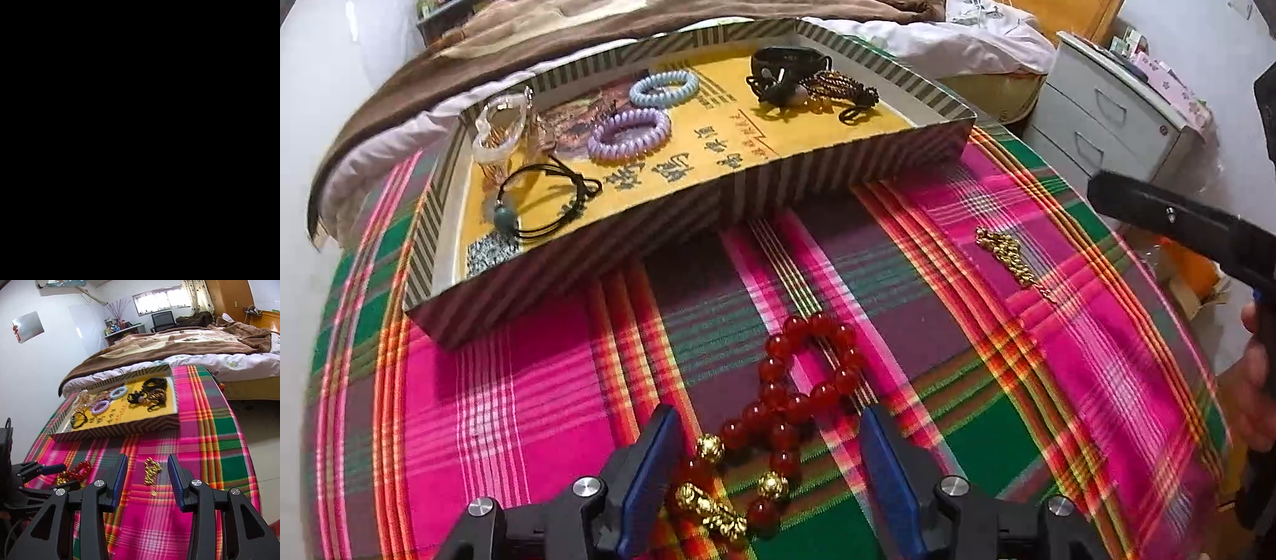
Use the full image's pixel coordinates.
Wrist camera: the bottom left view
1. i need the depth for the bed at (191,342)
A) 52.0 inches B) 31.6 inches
B
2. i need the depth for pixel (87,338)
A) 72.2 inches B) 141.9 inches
A
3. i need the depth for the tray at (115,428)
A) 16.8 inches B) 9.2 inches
B
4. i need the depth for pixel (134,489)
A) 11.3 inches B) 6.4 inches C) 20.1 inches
B
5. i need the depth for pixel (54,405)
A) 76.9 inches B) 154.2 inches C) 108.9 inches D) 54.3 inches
D
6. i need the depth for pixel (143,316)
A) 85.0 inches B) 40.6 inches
A
